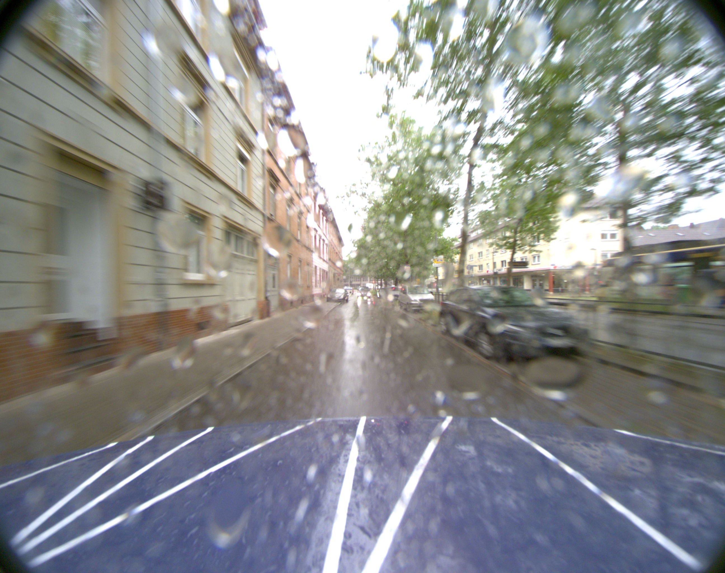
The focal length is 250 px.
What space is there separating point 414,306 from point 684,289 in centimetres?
1048

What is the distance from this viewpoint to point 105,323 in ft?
14.9

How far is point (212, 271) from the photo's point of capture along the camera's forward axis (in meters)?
7.58

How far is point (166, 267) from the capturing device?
19.0ft

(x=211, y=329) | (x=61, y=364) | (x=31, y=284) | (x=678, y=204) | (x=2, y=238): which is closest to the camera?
(x=2, y=238)

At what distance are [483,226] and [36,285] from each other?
2296cm

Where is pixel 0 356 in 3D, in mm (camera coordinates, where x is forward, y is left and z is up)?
(3055, 4364, -809)

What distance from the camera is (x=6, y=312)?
10.4 ft

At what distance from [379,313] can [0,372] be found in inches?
536

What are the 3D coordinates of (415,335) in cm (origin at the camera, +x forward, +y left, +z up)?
(856, -173, -155)

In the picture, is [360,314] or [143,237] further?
[360,314]

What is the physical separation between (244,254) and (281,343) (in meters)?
4.35

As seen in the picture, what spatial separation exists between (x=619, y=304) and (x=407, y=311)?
9.62m

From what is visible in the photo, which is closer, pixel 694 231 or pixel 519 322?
pixel 519 322

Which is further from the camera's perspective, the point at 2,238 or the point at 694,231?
the point at 694,231

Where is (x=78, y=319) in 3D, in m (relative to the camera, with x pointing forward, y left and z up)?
(4.55, 5.11, -0.53)

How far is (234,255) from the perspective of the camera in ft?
31.5

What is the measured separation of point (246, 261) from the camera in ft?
33.3

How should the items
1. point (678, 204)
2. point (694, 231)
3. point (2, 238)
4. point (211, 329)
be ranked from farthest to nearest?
point (694, 231) > point (678, 204) > point (211, 329) > point (2, 238)

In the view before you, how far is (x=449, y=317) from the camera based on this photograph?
686 centimetres

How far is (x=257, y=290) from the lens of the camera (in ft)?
36.5

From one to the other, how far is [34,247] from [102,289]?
1308mm

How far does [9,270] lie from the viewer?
3.22m
